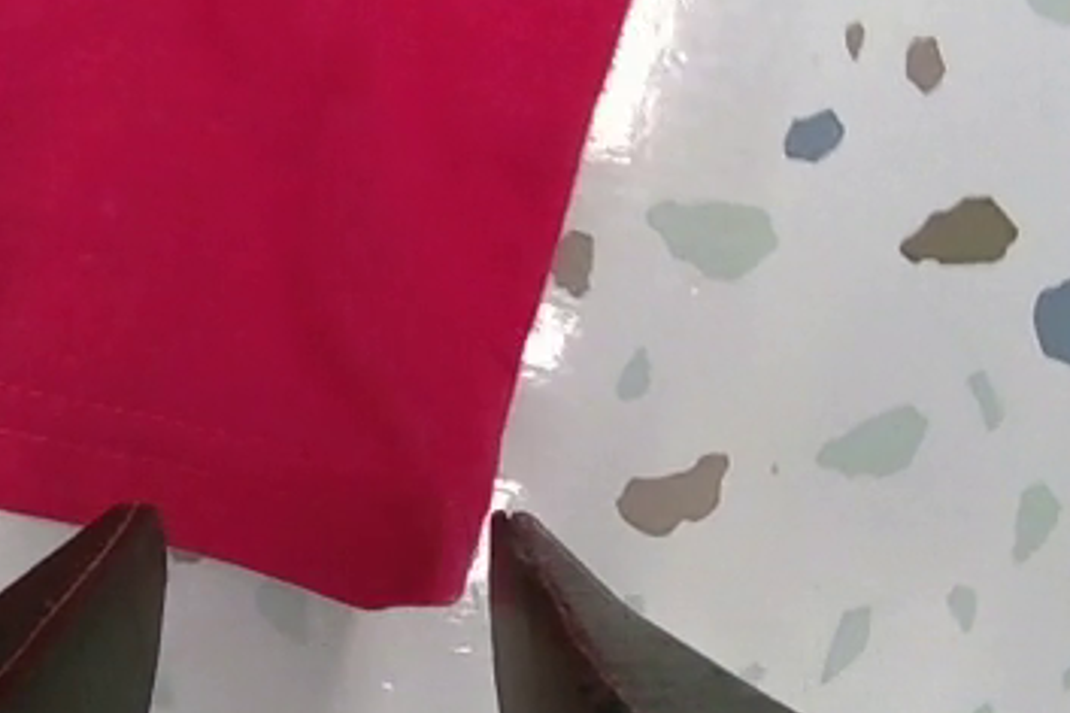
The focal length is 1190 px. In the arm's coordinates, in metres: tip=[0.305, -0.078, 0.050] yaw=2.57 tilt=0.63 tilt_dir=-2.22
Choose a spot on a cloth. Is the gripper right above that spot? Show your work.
Cloth: at (10, 53)
Going straight down, the gripper lands at: (319, 445)
Gap right in the image ≈ -0.044 m
Gap up in the image ≈ 0.059 m
Image right, in the arm's axes = (cos(yaw), sin(yaw)) = (cos(2.57), sin(2.57)) = (-0.841, 0.541)
Image up, in the arm's axes = (-sin(yaw), cos(yaw)) = (-0.541, -0.841)
Move = gap right × image right + gap up × image up = -0.044 × (-0.841, 0.541) + 0.059 × (-0.541, -0.841) = (0.005, -0.073) m
Target = tip + move = (0.305, -0.078) + (0.005, -0.073) = (0.310, -0.151) m
Distance to move = √(0.005² + (-0.073)²) = 0.073 m
Lined up (within 0.02 m)? 0.073 ≥ 0.02, so no
